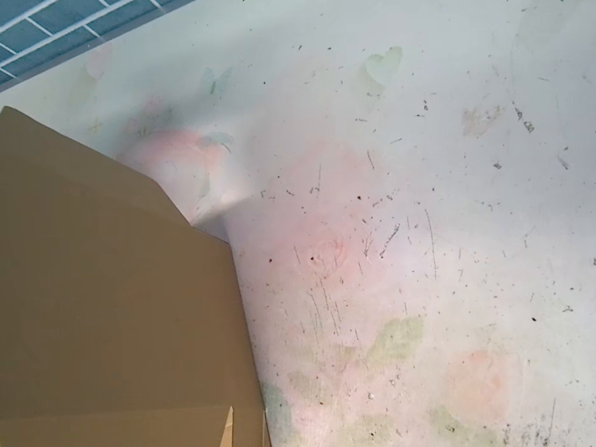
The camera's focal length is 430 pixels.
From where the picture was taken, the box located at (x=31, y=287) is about 9.1 in away.
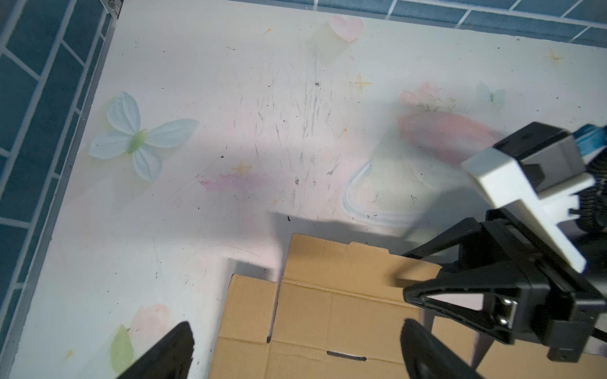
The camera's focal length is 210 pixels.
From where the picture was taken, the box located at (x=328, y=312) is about 8.4 in away.
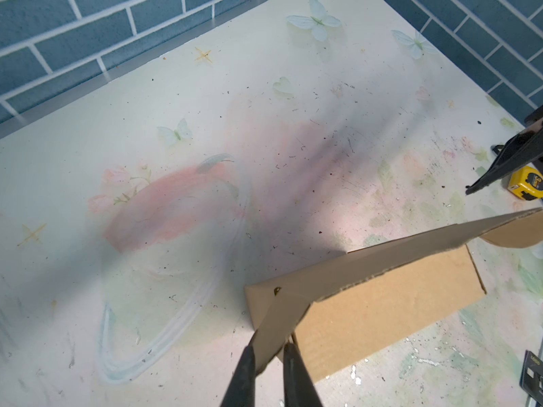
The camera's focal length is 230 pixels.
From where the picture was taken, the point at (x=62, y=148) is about 11.3 in away.
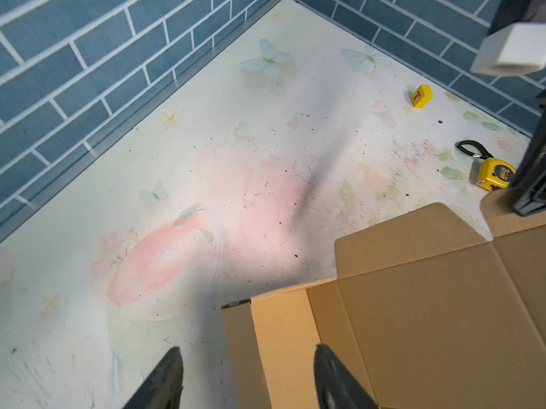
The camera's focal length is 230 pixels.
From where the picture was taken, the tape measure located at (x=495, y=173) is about 19.2 in away.
